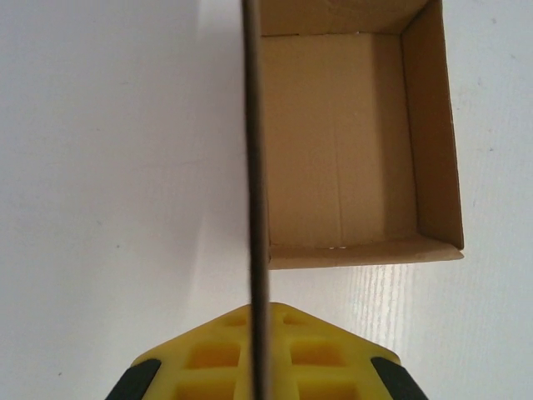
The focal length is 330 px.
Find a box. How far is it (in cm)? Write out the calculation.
Location: (361, 181)
Opposite edges: (263, 135), (452, 125)
Apparent span = √((452 − 263)² + (135 − 125)²) = 189 px
Real span ≈ 12.1 cm
Distance from the camera = focal length × real span / apparent span = 330 × 12.1 / 189 = 21.1 cm
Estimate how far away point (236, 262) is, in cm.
21.3
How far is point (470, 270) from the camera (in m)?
0.231
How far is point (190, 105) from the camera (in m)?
0.210
